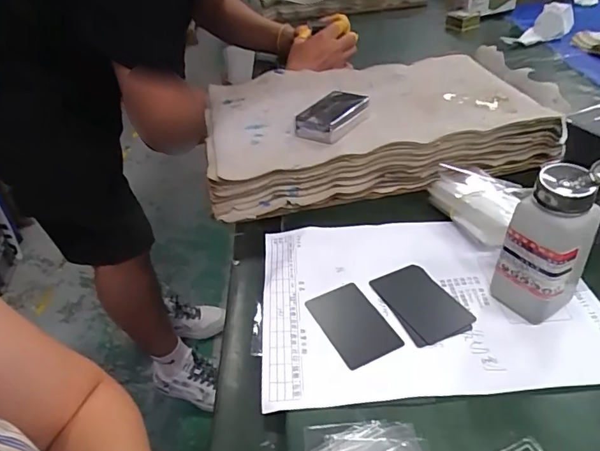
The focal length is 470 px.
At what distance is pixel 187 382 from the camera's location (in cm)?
120.9

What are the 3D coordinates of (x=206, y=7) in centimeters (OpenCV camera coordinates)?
(-20.1, -46.9, 101.5)

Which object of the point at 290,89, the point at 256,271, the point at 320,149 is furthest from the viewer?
the point at 290,89

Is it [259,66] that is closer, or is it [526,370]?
[526,370]

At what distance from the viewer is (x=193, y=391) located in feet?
3.96

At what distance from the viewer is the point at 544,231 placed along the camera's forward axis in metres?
0.36

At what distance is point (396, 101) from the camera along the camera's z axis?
25.47 inches

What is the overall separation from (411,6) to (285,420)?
4.573 ft

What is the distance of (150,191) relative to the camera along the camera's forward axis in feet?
6.66

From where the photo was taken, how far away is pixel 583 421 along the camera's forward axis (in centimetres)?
33.1

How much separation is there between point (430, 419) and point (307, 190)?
0.28 m

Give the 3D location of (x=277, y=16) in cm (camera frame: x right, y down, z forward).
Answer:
(-5.8, -54.5, 122.6)

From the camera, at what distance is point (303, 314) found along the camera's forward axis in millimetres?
429

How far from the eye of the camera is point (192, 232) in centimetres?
190.0

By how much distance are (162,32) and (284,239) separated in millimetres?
401

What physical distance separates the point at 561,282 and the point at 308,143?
30.8 centimetres

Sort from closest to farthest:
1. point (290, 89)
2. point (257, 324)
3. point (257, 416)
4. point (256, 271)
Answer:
point (257, 416), point (257, 324), point (256, 271), point (290, 89)

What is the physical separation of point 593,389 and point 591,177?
157 mm

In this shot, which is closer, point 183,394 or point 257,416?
point 257,416

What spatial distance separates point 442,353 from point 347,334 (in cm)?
7.9

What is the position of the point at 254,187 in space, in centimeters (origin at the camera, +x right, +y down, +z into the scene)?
(-5.1, -4.2, 52.5)

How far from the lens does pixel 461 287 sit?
446 mm

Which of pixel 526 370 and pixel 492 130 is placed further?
pixel 492 130
